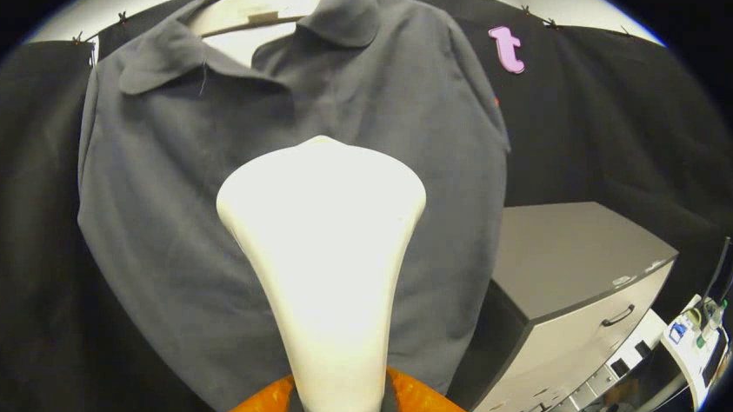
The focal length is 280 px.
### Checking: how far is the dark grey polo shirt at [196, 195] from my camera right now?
23.2 centimetres

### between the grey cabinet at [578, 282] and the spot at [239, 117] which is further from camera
the grey cabinet at [578, 282]

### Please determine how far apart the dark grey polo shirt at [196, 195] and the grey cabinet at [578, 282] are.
50.6 centimetres

